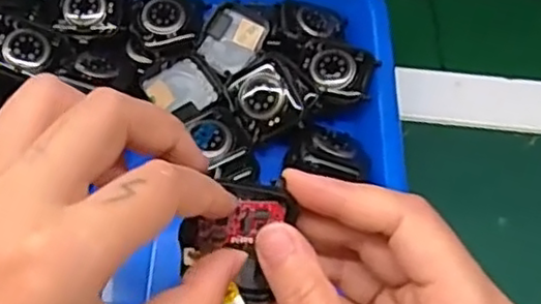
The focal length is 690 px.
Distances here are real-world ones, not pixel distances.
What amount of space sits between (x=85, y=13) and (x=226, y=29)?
8.1 cm

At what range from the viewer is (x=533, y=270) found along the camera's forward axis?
376 millimetres

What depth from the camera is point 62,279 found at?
16.3 centimetres

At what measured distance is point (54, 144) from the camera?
7.19 inches

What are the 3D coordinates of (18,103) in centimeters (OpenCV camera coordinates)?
(-7.4, -1.4, 19.5)

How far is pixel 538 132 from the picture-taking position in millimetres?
418

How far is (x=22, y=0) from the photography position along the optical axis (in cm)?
38.2

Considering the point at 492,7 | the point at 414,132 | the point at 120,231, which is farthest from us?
the point at 492,7

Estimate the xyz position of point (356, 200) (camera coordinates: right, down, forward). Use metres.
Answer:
(0.028, 0.015, 0.232)

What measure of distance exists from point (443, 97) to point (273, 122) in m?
0.123

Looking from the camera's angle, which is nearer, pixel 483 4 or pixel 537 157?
pixel 537 157

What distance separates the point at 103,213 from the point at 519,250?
271 mm

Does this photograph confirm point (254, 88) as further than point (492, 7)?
No

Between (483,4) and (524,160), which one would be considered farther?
(483,4)

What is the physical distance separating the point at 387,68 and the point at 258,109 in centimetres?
7.8

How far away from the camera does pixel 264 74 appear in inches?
14.56

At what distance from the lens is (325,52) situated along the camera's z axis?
0.381 meters

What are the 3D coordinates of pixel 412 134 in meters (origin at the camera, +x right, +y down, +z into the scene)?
(0.080, -0.010, 0.404)

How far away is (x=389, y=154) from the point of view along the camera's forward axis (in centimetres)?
35.8

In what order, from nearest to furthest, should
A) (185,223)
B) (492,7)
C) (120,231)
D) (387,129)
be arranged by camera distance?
(120,231) < (185,223) < (387,129) < (492,7)

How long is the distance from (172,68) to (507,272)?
205 millimetres

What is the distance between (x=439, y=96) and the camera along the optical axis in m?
0.426

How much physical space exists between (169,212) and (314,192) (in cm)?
6.1
